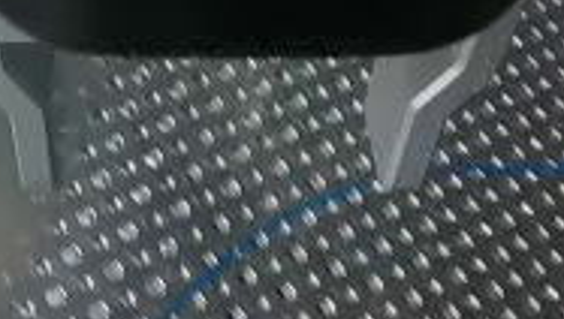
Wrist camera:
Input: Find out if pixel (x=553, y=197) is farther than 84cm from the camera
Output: no
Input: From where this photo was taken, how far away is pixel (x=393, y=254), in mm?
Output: 458mm
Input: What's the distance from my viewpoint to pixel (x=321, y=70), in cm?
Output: 48.9cm
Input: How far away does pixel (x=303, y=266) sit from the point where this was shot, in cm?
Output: 44.1cm
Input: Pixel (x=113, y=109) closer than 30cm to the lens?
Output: no
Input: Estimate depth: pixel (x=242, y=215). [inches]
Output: 17.4in
